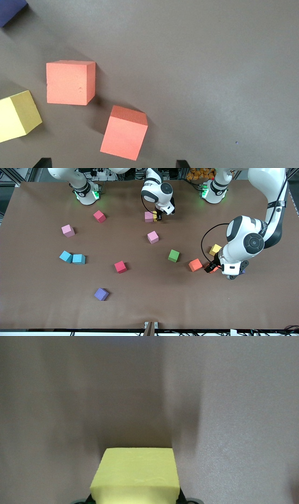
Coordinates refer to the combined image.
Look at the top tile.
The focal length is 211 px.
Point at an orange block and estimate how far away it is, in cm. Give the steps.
Location: (124, 132)
Edges: (119, 156), (132, 109)
Apparent size = sqrt((132 - 119)**2 + (156 - 109)**2) = 49 px
Real size ~ 8.1 cm
Distance from the camera = focal length * real size / apparent size = 211 * 8.1 / 49 = 34.9 cm
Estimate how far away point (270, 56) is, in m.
0.347
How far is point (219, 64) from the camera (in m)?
0.352
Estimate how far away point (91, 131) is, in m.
0.386
